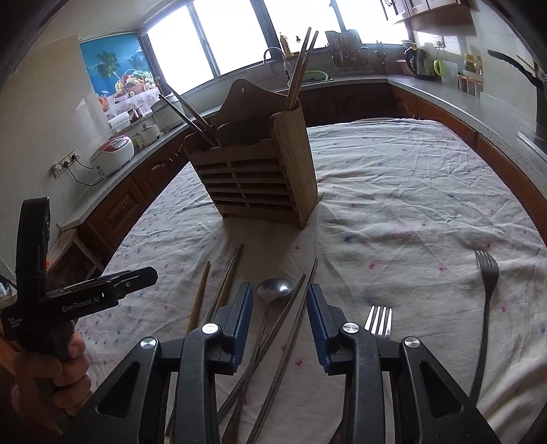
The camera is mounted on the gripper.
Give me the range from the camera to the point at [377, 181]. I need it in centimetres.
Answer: Approximately 28.1 centimetres.
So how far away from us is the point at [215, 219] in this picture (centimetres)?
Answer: Approximately 32.6 centimetres.
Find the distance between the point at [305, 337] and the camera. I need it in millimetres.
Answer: Approximately 162 millimetres.
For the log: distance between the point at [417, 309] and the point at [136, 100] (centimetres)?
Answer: Approximately 246.3 centimetres.
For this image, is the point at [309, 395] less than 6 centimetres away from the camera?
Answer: Nope.
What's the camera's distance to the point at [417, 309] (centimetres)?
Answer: Approximately 14.4 centimetres.
